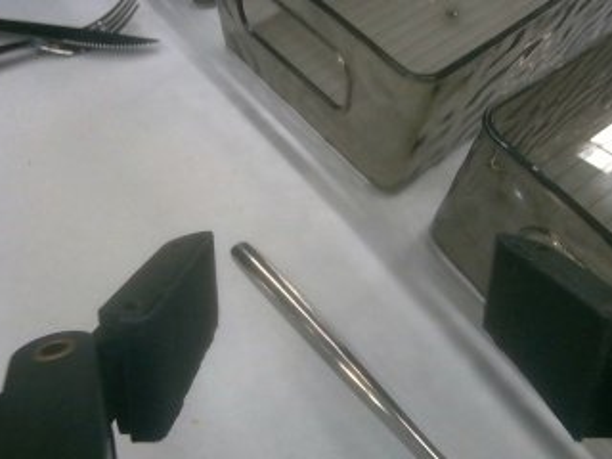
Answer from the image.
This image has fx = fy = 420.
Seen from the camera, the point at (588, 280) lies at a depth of 75 mm.
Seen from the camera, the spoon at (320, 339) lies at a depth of 176 mm.
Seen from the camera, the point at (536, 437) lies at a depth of 158 mm.
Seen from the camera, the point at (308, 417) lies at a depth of 162 mm.
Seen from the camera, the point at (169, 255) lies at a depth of 87 mm.
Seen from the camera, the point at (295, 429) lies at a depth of 161 mm.
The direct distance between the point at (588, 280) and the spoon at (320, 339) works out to 117 mm.
